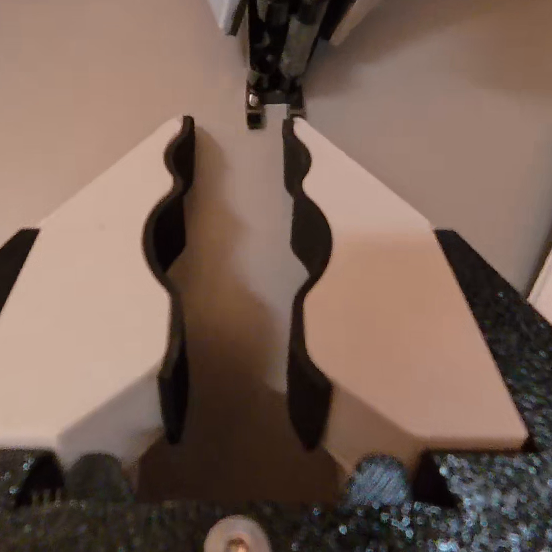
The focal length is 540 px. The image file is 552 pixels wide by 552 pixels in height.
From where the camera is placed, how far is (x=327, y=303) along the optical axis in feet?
0.275

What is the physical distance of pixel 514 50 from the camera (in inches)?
6.40

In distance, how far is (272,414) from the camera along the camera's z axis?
14.6cm

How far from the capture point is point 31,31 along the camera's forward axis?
0.490ft

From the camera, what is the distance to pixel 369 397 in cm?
7.3

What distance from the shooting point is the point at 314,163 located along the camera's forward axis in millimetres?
112

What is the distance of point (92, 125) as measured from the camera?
5.86 inches

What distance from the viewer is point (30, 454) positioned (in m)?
0.065
